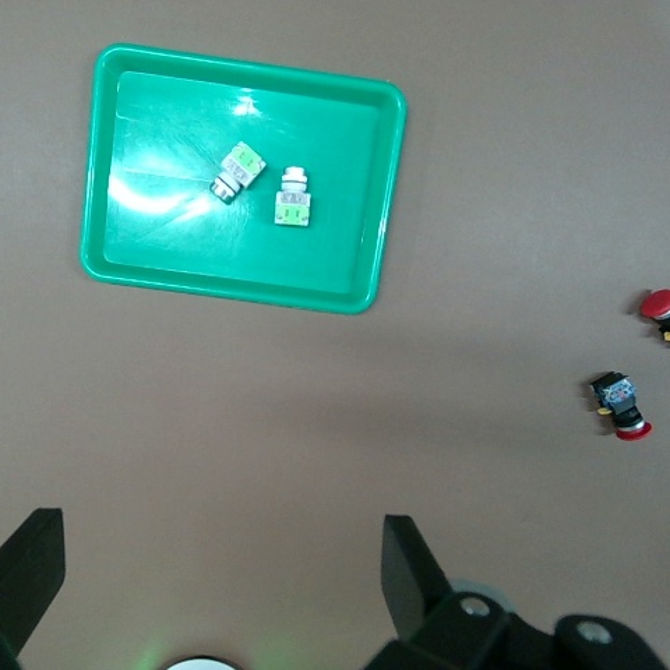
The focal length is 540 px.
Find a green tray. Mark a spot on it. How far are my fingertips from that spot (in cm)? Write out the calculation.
Where the fingertips would meet: pixel (224, 545), depth ≈ 16.4 cm
Green tray: pixel (172, 110), depth ≈ 60.3 cm
Forward = object depth - fingertip depth = 60.3 - 16.4 = 43.9 cm
Right of the fingertips ≈ -8.6 cm
Down from the fingertips ≈ -31.9 cm
Total distance = √(forward² + right² + down²) = √(43.9² + (-8.6)² + (-31.9)²) = 54.9 cm
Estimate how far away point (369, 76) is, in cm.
60.1
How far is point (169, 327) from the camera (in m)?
0.644
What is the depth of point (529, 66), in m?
0.602
